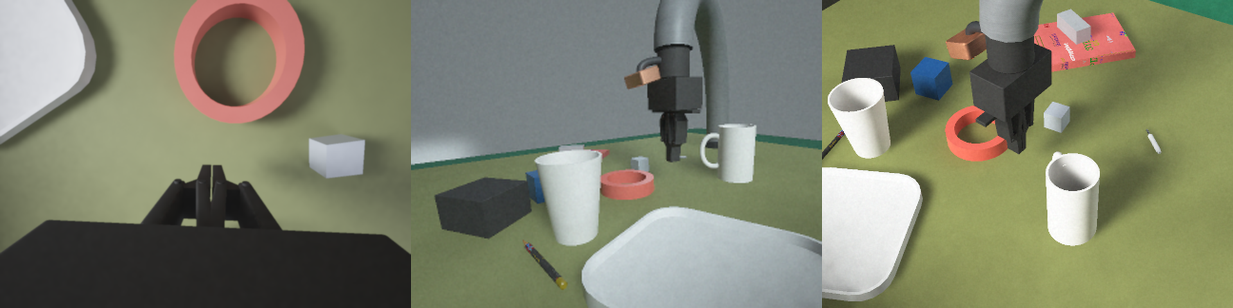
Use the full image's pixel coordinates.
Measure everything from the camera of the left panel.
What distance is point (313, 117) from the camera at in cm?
It's about 18.1 centimeters away.

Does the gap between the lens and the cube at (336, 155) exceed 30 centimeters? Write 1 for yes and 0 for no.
0

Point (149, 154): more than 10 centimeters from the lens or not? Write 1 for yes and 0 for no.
1

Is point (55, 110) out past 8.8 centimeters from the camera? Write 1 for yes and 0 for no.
1

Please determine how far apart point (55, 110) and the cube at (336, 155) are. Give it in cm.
About 27.6 centimeters.

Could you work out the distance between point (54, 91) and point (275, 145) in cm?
Roughly 23.1 centimeters in a straight line.

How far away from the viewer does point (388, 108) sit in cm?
Point (388, 108) sits about 17.5 centimeters away.

